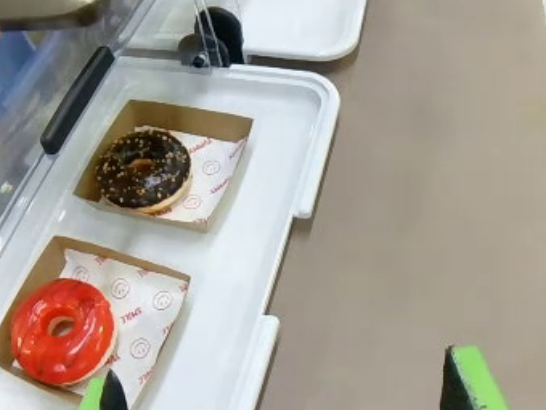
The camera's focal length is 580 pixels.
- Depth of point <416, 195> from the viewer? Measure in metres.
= 0.540
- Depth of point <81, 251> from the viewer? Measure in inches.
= 20.2
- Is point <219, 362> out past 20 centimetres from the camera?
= Yep.
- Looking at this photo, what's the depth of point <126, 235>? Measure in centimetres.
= 52.9
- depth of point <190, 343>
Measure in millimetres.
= 462
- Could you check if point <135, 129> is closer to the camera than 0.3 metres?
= Nope.
